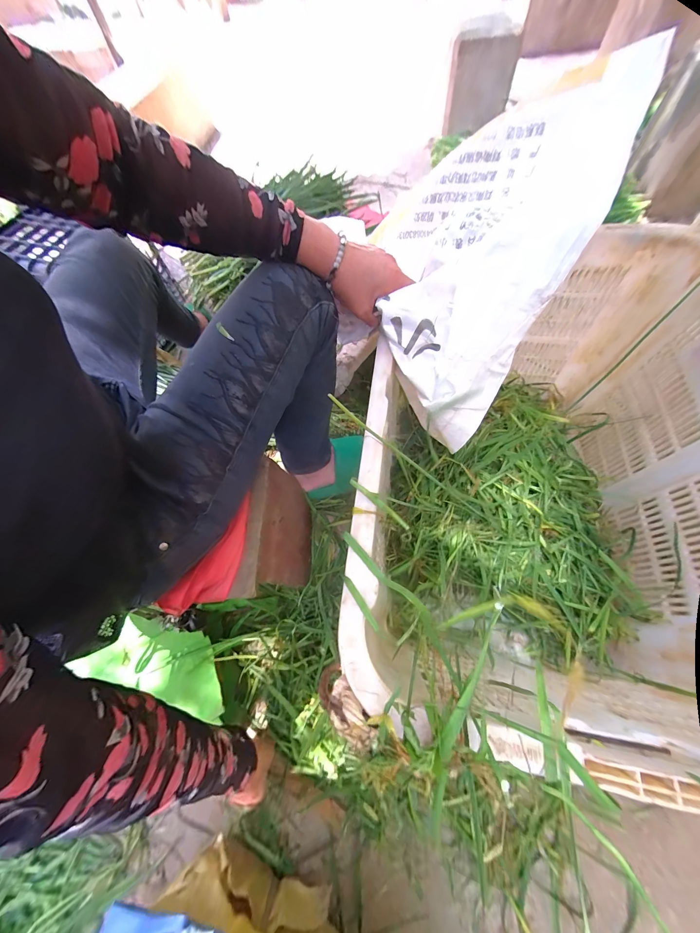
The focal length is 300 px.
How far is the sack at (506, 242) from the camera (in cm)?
36.4
